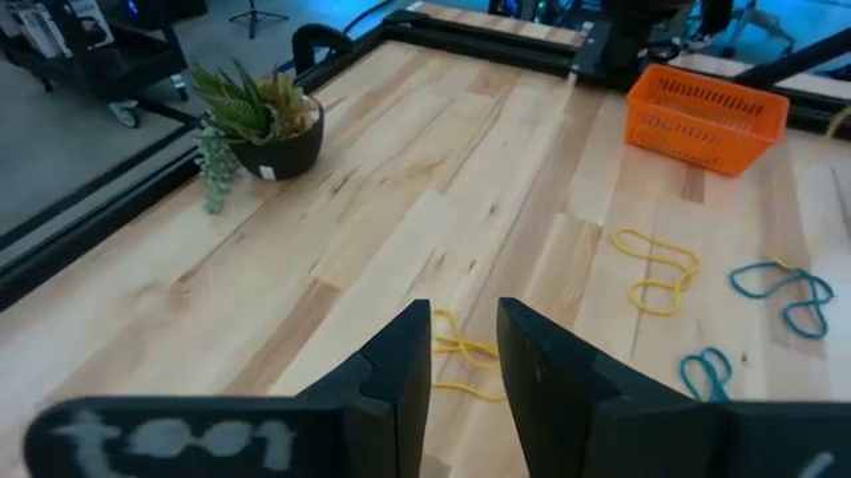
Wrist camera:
[INFO] the small potted plant offset from gripper (L/R): left by 16 cm
[INFO] Tool tip up/down in camera frame to the small potted plant: up
[INFO] forward distance from the jaw tips along the tool axis to the small potted plant: 31 cm
